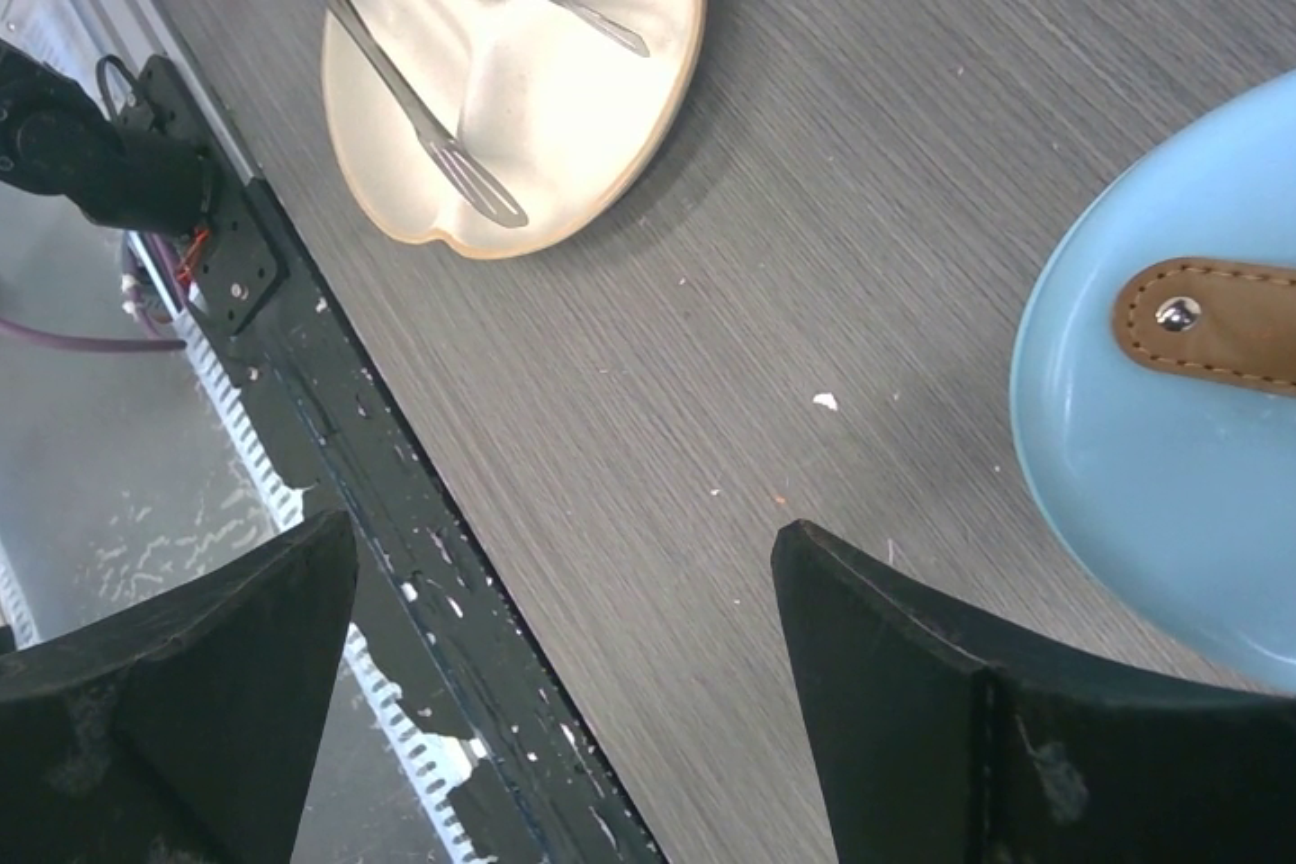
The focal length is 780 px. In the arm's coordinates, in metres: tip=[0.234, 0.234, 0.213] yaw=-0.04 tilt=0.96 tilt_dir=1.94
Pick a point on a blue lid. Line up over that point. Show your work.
Blue lid: at (1120, 476)
Where the gripper would land: (811, 473)
Offset right in the image: about 0.092 m
Offset up in the image: about 0.012 m
Image right, in the arm's axes = (cos(yaw), sin(yaw)) = (cos(-0.04), sin(-0.04)) = (0.999, -0.040)
Image up, in the arm's axes = (-sin(yaw), cos(yaw)) = (0.040, 0.999)
Move = offset right * image right + offset up * image up = 0.092 * (0.999, -0.040) + 0.012 * (0.040, 0.999) = (0.092, 0.008) m
New position = tip + move = (0.234, 0.234) + (0.092, 0.008) = (0.326, 0.242) m
Length of the move = sqrt(0.092^2 + 0.008^2) = 0.092 m
Already lined up (within 0.02 m)? 0.092 >= 0.02, so no
